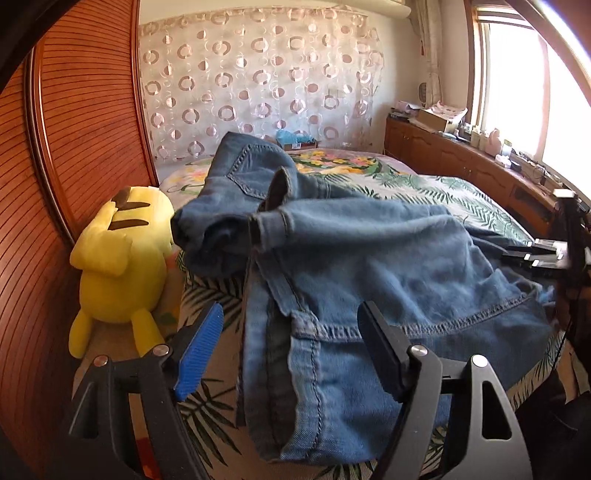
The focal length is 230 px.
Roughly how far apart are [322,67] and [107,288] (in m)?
2.11

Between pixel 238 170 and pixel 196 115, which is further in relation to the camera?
pixel 196 115

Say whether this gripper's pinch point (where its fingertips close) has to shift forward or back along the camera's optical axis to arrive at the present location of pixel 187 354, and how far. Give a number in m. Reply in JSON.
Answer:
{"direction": "back", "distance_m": 0.060}

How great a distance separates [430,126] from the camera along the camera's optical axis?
1.44 meters

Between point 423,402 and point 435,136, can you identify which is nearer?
point 423,402

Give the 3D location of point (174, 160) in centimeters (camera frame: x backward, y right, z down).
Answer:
(-177.5, -105.1, -79.6)

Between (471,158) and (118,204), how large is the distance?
184.9 centimetres

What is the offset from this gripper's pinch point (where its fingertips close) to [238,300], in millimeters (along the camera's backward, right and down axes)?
(-80, -49, 16)

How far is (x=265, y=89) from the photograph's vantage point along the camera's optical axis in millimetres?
1577

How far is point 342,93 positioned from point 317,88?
0.760ft

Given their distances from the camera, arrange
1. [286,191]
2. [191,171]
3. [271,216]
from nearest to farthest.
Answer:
[271,216], [286,191], [191,171]

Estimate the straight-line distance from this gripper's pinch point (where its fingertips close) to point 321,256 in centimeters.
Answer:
3.7

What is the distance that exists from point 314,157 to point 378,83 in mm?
1266

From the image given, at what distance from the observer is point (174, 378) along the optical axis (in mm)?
60

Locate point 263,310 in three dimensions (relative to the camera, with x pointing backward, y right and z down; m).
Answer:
(-0.130, -0.016, 0.037)

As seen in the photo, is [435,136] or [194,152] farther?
[194,152]

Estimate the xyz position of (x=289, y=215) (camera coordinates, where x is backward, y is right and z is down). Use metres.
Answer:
(-0.135, 0.000, -0.019)

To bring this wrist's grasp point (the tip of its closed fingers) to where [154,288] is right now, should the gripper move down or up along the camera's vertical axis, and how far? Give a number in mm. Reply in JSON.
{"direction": "down", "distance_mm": 49}

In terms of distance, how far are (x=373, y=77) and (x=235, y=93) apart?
4.172 ft

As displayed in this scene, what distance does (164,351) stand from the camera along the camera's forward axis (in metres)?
0.07

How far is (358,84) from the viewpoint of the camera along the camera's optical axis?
1620mm

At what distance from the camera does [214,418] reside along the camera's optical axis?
123 millimetres

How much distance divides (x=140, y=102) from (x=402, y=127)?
6.704 ft

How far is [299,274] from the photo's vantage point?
138 mm

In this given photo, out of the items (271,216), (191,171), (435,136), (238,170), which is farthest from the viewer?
(435,136)

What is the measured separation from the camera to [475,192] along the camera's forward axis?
1.407 ft

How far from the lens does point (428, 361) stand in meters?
0.06
